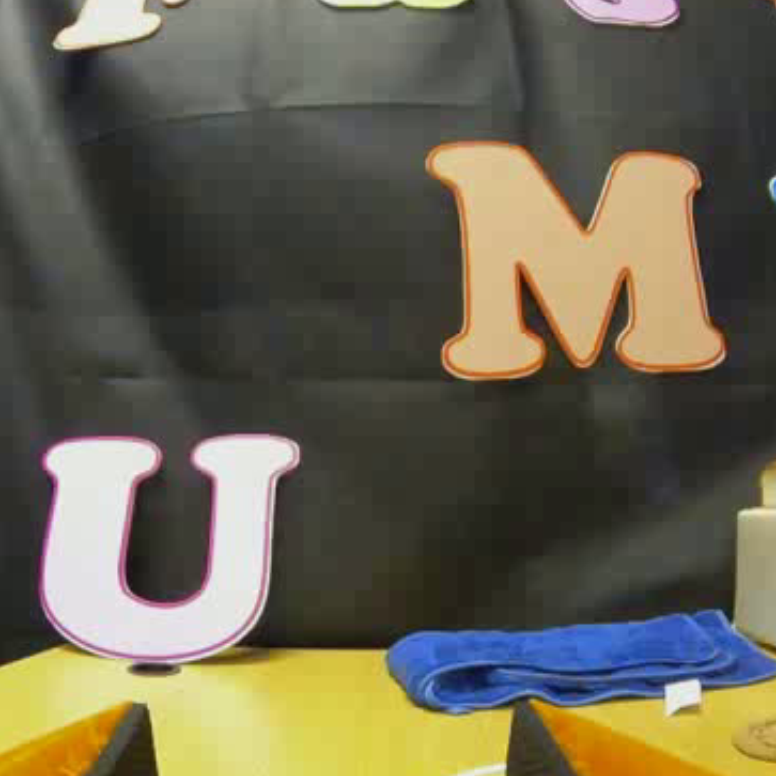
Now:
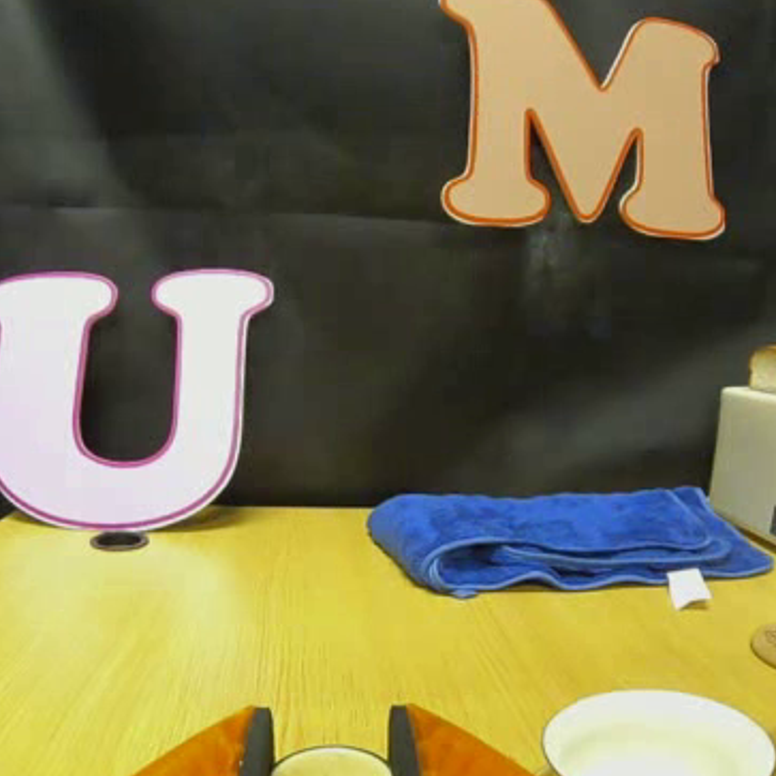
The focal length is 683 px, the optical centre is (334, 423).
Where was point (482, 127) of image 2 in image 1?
[474, 284]
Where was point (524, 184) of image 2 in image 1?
[519, 337]
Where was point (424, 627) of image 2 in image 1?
[412, 738]
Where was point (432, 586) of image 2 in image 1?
[429, 705]
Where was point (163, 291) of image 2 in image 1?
[201, 454]
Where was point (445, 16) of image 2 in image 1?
[434, 179]
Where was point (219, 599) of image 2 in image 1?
[231, 716]
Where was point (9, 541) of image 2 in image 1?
[52, 663]
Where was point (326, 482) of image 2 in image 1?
[352, 626]
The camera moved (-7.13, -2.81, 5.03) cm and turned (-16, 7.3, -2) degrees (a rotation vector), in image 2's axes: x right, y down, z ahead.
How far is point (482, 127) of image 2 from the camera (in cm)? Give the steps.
Match in image 1: (474, 284)
Lens distortion: too large to triangulate
Depth ≈ 63.7 cm
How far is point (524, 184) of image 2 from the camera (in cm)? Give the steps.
Match in image 1: (519, 337)
Lens distortion: too large to triangulate
Depth ≈ 65.5 cm
